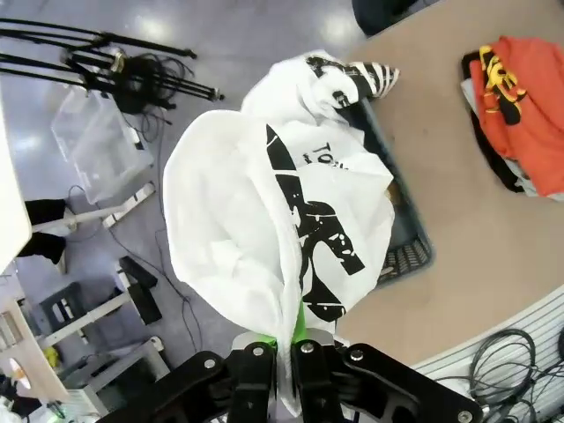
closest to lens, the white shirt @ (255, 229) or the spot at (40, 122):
the white shirt @ (255, 229)
